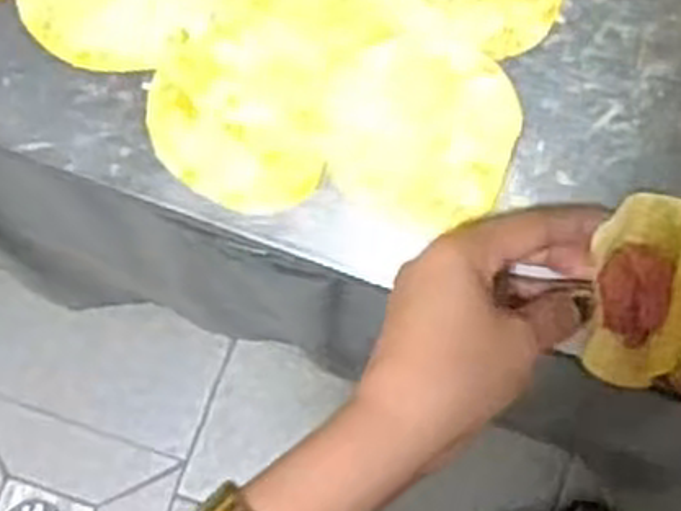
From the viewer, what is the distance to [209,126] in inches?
20.92

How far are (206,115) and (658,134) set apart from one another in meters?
0.196

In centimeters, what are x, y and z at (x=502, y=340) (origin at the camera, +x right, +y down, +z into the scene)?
(5.9, 3.1, 43.4)

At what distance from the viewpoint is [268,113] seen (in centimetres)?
52.9

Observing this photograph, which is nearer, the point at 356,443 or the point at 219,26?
the point at 356,443

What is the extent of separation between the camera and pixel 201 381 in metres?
1.342

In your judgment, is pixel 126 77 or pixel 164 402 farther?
pixel 164 402

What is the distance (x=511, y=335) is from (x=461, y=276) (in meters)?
0.029

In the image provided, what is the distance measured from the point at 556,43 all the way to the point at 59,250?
1.714ft

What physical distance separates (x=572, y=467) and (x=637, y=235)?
0.823 metres

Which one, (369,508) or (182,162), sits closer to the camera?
(369,508)

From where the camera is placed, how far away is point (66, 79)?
54.2 cm

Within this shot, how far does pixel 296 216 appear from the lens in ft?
1.738

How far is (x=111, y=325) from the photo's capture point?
1.335m

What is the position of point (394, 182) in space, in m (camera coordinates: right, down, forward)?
(0.024, -0.031, 0.518)

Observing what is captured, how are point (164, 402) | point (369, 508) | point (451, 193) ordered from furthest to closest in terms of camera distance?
1. point (164, 402)
2. point (451, 193)
3. point (369, 508)

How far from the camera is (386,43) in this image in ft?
1.743

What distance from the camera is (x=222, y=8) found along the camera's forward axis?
0.542m

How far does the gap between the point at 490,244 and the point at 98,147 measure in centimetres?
18.1

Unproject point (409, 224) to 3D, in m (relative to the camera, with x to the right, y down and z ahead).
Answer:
(0.030, -0.013, 0.518)

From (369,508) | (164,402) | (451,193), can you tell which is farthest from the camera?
(164,402)

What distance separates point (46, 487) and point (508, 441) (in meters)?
0.508

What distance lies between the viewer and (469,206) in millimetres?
516
